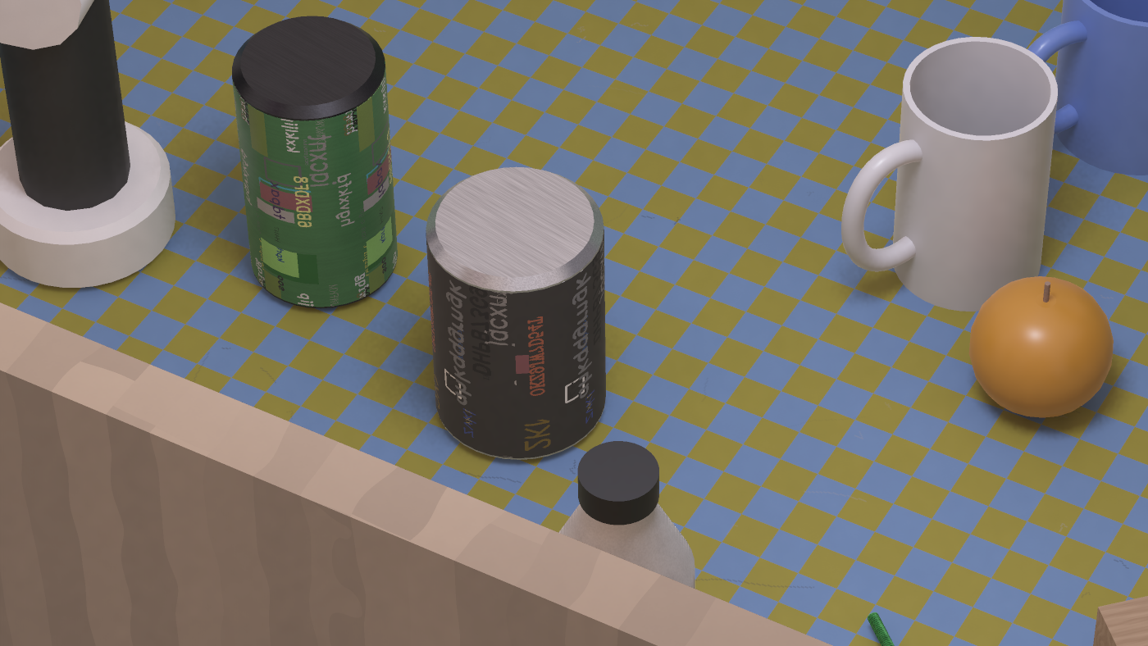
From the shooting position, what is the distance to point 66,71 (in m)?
1.67

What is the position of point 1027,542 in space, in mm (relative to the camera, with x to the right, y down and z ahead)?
(190, 92, 1628)

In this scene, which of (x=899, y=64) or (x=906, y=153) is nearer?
(x=906, y=153)

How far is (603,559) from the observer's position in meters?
0.94

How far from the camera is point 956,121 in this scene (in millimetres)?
1728

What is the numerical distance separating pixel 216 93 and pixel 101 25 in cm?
16.8

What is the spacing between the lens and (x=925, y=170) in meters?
1.68

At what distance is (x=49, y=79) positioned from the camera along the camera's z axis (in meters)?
1.67

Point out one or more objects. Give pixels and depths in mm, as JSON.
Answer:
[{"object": "can", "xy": [517, 311], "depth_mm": 1596}]

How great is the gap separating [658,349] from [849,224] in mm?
103

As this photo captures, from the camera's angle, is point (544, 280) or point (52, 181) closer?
point (544, 280)

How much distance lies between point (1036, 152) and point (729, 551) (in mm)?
219

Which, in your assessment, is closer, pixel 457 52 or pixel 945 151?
pixel 945 151

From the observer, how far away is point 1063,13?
1.76 metres

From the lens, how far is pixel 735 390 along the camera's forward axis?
5.551ft

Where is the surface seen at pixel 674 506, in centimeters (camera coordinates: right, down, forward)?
(4.3, 7.8, 164.5)

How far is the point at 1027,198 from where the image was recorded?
1.69 m

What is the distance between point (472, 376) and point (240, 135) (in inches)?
6.03
